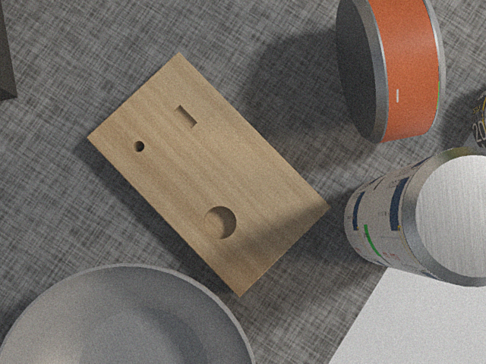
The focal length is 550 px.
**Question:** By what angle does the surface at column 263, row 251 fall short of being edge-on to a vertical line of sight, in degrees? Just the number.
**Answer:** 90

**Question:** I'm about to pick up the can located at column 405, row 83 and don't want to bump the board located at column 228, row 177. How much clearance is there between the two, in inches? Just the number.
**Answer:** 1.6

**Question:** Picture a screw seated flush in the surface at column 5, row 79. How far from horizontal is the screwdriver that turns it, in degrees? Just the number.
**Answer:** 0

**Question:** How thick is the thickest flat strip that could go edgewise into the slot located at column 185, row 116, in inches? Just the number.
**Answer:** 0.2

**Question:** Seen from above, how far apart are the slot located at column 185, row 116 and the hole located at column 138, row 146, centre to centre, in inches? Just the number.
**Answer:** 1.3

